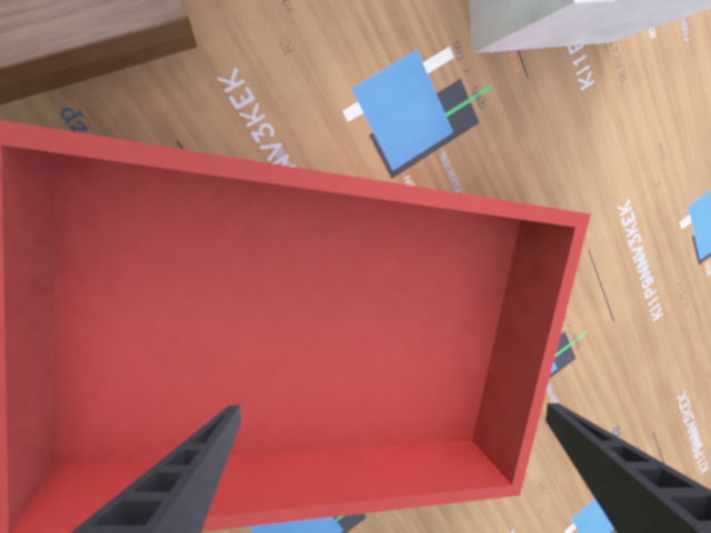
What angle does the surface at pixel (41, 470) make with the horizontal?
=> Approx. 90°.
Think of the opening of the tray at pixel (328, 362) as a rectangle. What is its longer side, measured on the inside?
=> Approx. 200 millimeters.
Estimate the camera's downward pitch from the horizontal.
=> Approx. 69°.
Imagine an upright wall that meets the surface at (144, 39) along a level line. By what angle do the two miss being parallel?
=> Approx. 0°.
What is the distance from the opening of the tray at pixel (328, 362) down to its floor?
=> Approx. 35 millimeters.
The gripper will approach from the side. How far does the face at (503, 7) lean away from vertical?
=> Approx. 0°.
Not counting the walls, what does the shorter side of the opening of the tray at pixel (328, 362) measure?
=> Approx. 126 millimeters.
